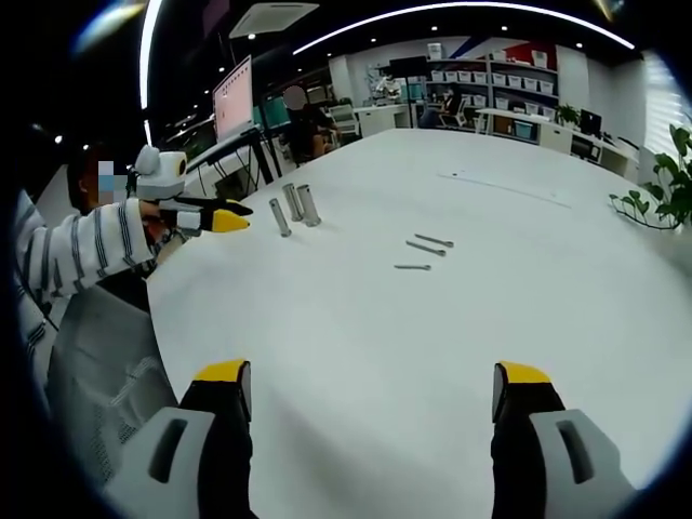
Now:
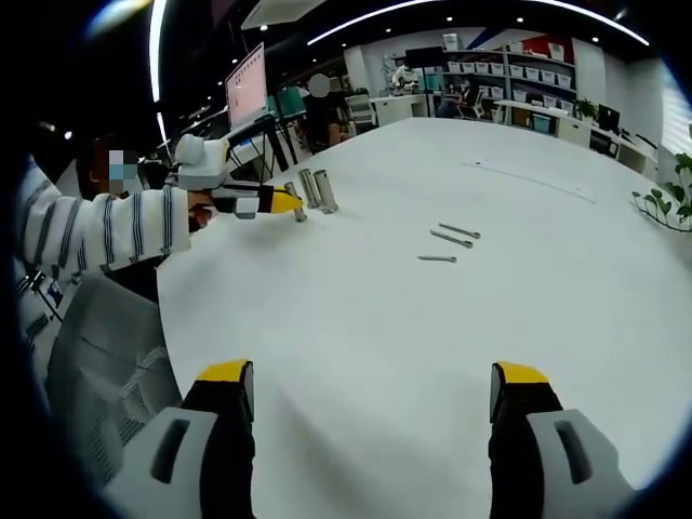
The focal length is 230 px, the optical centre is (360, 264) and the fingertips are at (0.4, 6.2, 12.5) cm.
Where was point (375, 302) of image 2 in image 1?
[356, 308]
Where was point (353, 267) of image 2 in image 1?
[334, 277]
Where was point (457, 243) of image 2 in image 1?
[431, 252]
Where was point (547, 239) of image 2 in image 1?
[522, 245]
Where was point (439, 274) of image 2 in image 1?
[417, 282]
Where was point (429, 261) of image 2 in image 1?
[406, 270]
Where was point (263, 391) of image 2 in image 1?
[259, 394]
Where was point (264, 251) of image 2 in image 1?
[250, 263]
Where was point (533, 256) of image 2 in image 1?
[507, 262]
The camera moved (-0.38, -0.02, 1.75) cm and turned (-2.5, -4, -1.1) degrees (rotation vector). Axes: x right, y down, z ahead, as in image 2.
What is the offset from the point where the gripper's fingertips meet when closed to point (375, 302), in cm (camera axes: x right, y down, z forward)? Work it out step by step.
Same point in image 1: (356, 308)
Lens distortion: small
With the camera's turn undone = (356, 308) rotated by (2.5, 4, 1.1) degrees = (371, 298)
Parallax in x = 371 - 375 = -4 px, too small to triangulate
Estimated depth ≈ 20.4 cm
Right of the camera = (x - centre x) · depth / focal length = (375 - 360) · 20.4 / 230 = 1.3 cm
Down from the camera = (y - centre y) · depth / focal length = (302 - 264) · 20.4 / 230 = 3.4 cm
Offset = (right, down, depth) - fingertips = (1.3, 3.4, 20.4) - (0.4, 6.2, 12.5) = (0.9, -2.8, 7.9) cm
If I closed now, would that point be between the fingertips? no
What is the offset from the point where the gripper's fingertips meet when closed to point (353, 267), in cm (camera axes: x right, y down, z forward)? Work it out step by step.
Same point in image 1: (334, 277)
Lens distortion: small
With the camera's turn undone = (334, 277) rotated by (2.5, 4, 1.1) degrees = (350, 267)
Parallax in x = 350 - 353 = -3 px, too small to triangulate
Estimated depth ≈ 24.3 cm
Right of the camera = (x - centre x) · depth / focal length = (353 - 360) · 24.3 / 230 = -0.7 cm
Down from the camera = (y - centre y) · depth / focal length = (267 - 264) · 24.3 / 230 = 0.3 cm
Offset = (right, down, depth) - fingertips = (-0.7, 0.3, 24.3) - (0.4, 6.2, 12.5) = (-1.1, -5.9, 11.8) cm
If I closed now, would that point be between the fingertips? no
